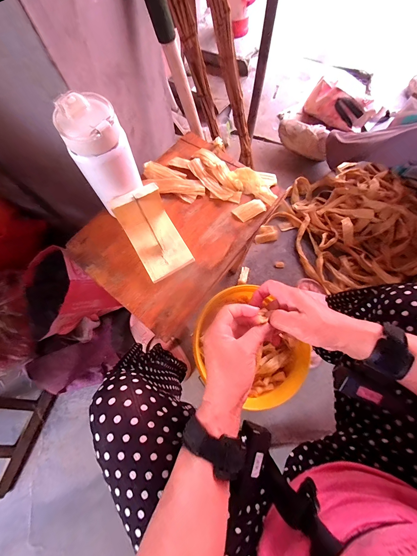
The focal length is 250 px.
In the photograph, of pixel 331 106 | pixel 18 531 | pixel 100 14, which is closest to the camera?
pixel 100 14

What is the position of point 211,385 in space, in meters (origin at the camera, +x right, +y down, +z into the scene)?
(0.004, 0.118, 0.303)

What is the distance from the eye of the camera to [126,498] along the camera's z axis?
0.317m

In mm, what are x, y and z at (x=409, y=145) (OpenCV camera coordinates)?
(580, -388, 690)

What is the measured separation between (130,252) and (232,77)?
0.559m

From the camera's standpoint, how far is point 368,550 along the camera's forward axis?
0.789ft

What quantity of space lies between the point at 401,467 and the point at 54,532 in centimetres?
79.2

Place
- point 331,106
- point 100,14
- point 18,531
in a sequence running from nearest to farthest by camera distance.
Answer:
1. point 100,14
2. point 18,531
3. point 331,106

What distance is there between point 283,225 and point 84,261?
0.690 metres

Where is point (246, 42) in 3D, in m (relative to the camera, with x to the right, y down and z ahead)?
(0.180, -1.129, 1.062)

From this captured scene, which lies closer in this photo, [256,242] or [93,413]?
[93,413]

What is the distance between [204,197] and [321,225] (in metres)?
0.556

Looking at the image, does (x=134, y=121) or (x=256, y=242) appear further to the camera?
(x=256, y=242)

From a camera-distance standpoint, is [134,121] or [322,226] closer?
[134,121]

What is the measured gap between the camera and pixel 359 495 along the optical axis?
0.331 meters

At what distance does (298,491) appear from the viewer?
1.039 ft

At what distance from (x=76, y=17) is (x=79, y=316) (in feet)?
1.839

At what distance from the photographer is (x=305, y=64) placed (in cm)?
105.0

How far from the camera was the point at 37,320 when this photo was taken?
1.939 feet

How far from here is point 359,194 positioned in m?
0.808

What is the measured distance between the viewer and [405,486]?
34.6 cm

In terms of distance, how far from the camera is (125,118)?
1.258ft

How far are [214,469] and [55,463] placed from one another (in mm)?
670
